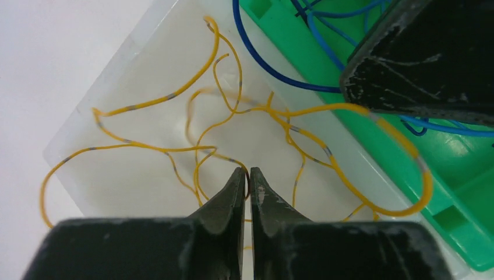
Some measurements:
Q1. Along the approach direction, how far is the white bin at (116, 181) past the fingertips?
[A] 15 millimeters [B] 32 millimeters [C] 7 millimeters [D] 68 millimeters
A1. [B] 32 millimeters

Q2. Check whether the green bin at (466, 175) sits less than 50 millimeters away from the jaw tips.
[A] Yes [B] No
A2. [B] No

Q3. The white bin at (116, 181) right of the gripper?
[A] No [B] Yes
A3. [A] No

